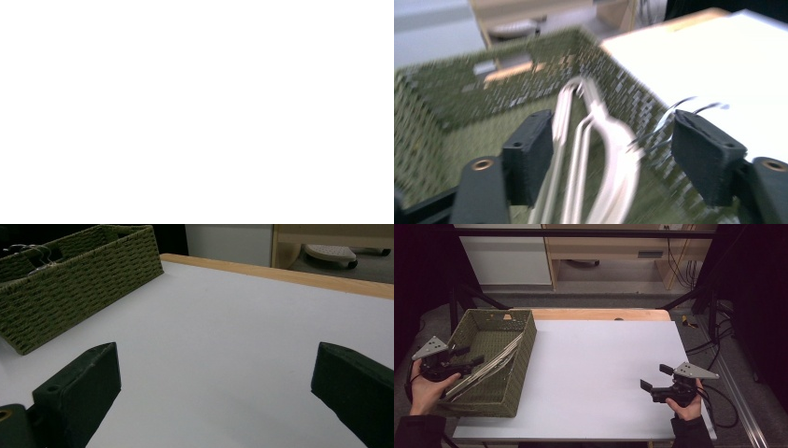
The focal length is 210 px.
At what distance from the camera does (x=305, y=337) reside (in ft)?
1.01

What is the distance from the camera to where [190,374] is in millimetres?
289

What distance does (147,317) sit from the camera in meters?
0.42

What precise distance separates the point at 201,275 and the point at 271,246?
1138 millimetres

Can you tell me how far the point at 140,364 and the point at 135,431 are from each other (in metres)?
0.11

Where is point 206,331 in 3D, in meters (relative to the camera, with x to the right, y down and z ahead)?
(0.017, -0.008, 0.355)

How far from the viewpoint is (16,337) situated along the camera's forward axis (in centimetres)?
36.9

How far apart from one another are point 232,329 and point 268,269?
0.27 metres

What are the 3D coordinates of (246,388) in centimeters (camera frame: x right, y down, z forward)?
(6.2, 6.6, 25.9)

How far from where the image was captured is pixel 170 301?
0.45 m

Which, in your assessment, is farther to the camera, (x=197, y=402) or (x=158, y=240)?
(x=158, y=240)

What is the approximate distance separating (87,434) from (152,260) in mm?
520

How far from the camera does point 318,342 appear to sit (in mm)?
295

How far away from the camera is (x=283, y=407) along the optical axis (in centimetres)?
23.2

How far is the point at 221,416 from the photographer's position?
236mm

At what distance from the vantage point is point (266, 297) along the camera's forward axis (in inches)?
15.95

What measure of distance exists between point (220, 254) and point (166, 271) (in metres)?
1.23

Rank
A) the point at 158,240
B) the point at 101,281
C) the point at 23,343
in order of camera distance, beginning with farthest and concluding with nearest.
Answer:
the point at 158,240 → the point at 101,281 → the point at 23,343

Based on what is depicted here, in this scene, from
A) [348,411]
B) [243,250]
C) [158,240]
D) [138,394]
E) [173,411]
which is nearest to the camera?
[348,411]

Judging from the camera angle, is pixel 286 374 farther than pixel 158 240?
No

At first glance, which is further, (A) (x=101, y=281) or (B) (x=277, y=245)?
(B) (x=277, y=245)

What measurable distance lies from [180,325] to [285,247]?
1491mm

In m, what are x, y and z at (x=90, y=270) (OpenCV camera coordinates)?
(-0.220, -0.136, 0.426)
